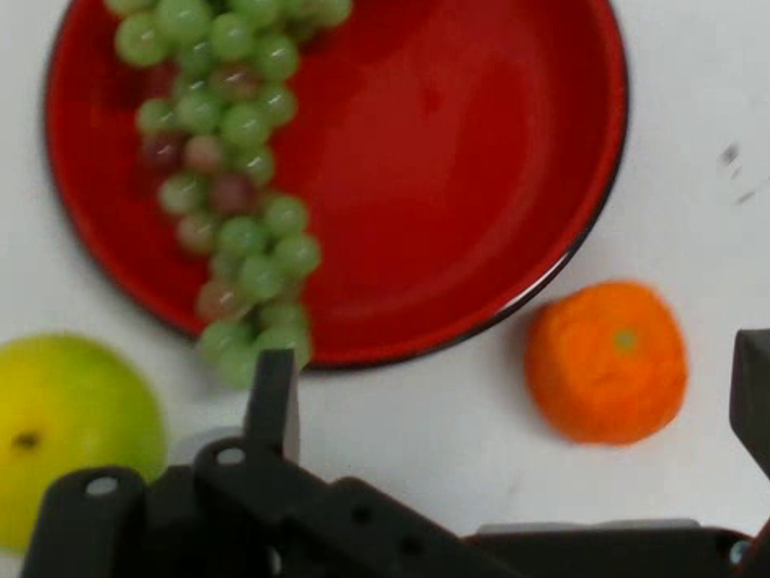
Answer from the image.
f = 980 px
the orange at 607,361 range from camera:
34 cm
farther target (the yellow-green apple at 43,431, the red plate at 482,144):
the red plate
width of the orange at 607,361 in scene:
6 cm
